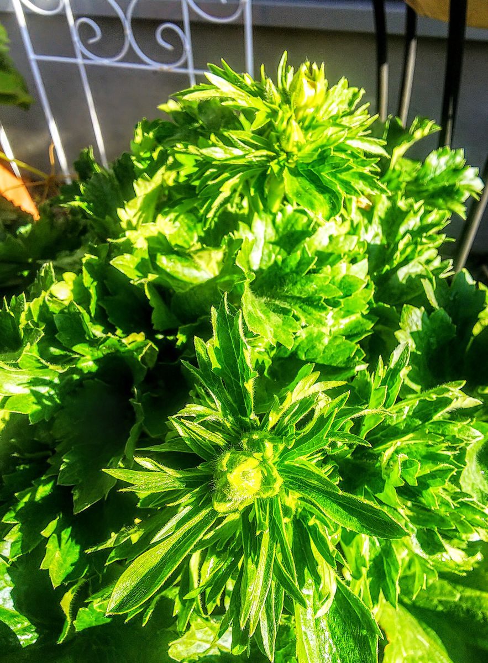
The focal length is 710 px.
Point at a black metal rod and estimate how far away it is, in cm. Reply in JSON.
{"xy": [408, 64], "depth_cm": 121.7}
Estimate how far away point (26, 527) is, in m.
0.86
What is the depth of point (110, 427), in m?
0.90
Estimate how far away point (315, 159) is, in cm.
81.5
